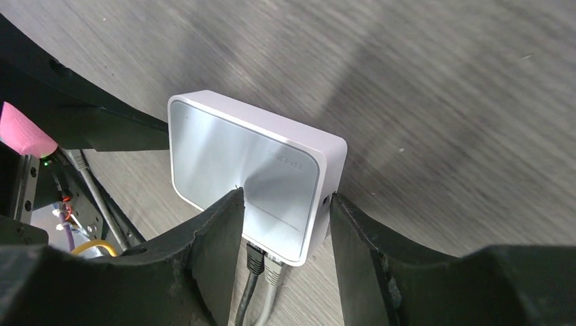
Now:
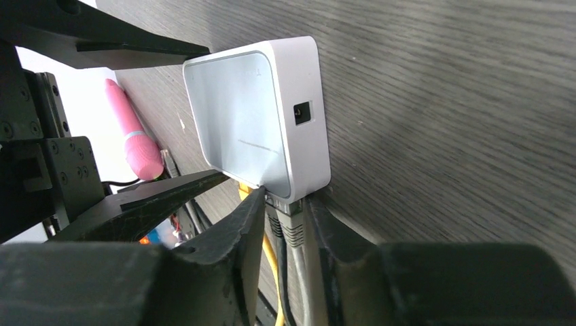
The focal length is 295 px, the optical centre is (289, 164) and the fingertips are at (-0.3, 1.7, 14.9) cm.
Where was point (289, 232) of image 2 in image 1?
[274, 275]
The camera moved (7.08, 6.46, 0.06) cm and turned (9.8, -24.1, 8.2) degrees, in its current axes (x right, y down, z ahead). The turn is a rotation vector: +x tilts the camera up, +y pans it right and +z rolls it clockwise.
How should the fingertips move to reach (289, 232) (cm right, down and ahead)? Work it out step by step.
Match in image 1: (274, 275)
Lens distortion: small
With the camera's turn undone = (274, 275) rotated by (-9.8, 24.1, -8.2) degrees = (432, 342)
Shift in x = 432 - 289 = 143 px
Pixels from centre = 432 - 289 = 143 px
Depth = (focal length * move right - pixels from centre * move ahead) / shift = (295 * 7.08 - 143 * 0.06) / 143 = (2088.6 - 8.58) / 143 = 2080.02 / 143 = 14.5 cm
Right of the camera = (x - centre x) * depth / focal length = (289 - 289) * 14.5 / 295 = 0.0 cm
Down from the camera = (y - centre y) * depth / focal length = (232 - 164) * 14.5 / 295 = 3.3 cm
Offset = (right, down, depth) - fingertips = (0.0, 3.3, 14.5) - (-0.3, 1.7, 14.9) = (0.3, 1.6, -0.4) cm
Would the fingertips close on that exact spot? yes
